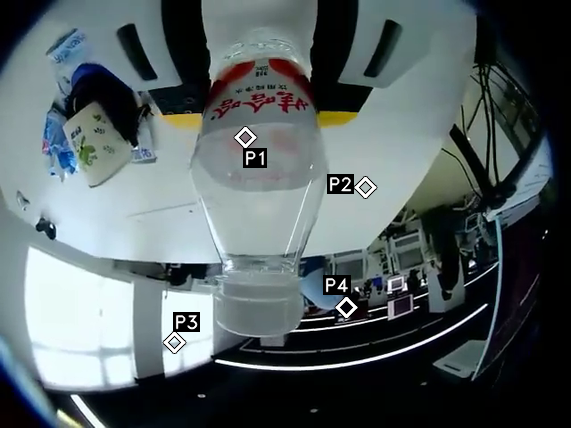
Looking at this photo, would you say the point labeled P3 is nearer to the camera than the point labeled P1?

No.

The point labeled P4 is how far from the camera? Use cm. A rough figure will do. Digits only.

252

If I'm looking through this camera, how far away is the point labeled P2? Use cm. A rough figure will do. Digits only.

33

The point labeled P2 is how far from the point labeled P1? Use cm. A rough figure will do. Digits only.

33

